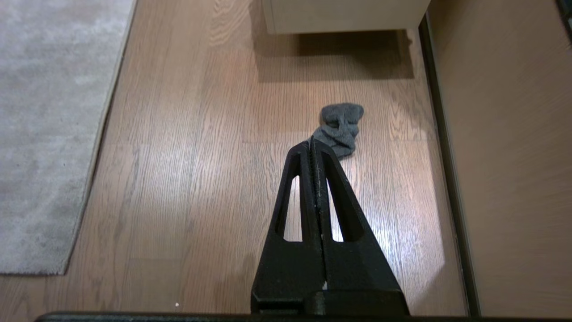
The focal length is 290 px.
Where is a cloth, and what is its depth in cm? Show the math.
Position in the image: (339, 127)
Endpoints: (319, 124), (358, 134)
Span in pixels = sqrt((358 - 319)^2 + (134 - 124)^2) = 40 px
Physical span: about 10.4 cm
Depth = focal length * physical span / span in pixels = 290 * 10.4 / 40 = 75.4 cm
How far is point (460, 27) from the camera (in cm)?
62.9
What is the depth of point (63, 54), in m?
0.899
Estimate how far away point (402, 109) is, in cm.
76.6
